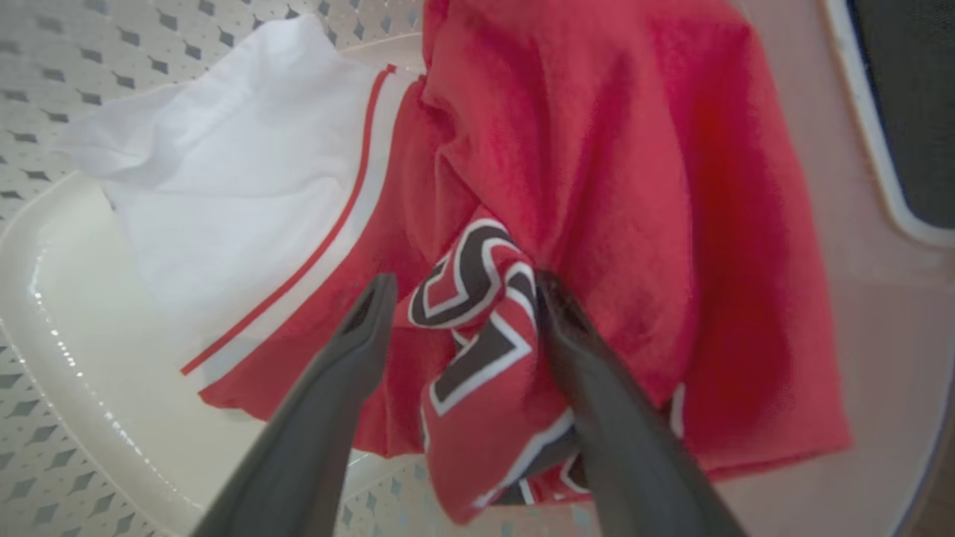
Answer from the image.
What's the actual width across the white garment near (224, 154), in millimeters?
85 mm
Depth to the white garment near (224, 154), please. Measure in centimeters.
15.9 cm
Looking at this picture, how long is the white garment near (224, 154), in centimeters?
12.4 cm
